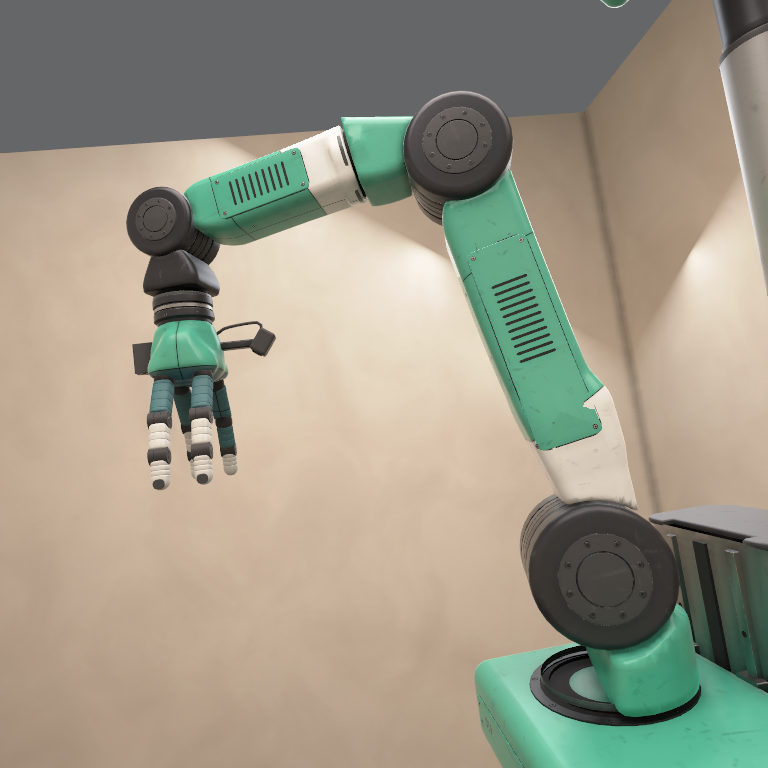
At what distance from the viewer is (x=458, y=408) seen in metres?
2.23

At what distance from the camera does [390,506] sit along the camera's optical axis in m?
2.16

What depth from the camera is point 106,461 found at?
6.757 ft

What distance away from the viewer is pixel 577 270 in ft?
7.72

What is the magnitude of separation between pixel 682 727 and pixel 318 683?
6.330 feet

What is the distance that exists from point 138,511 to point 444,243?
63.30 inches

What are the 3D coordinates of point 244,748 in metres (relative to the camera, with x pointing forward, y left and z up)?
(2.005, 0.511, -1.336)

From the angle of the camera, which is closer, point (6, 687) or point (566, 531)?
point (566, 531)

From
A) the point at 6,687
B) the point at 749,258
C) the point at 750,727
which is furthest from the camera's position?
the point at 6,687

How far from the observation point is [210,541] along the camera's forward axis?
2.07 meters

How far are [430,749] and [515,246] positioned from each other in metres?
2.19

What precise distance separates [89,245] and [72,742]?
5.994ft

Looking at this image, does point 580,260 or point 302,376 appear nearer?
point 302,376

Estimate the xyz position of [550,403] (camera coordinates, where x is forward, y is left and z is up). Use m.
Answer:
(0.461, -0.140, -0.016)

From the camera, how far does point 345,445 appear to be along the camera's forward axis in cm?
216.3

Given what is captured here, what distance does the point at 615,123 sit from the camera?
7.278 ft

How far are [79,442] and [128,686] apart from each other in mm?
907

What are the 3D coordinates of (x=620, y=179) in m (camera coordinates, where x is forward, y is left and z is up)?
(2.234, -0.966, 0.835)

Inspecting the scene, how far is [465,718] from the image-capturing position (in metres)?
2.10

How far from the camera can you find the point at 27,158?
214.8cm

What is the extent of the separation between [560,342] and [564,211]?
6.990ft

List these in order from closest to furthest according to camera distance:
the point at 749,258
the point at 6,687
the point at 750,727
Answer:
the point at 750,727
the point at 749,258
the point at 6,687
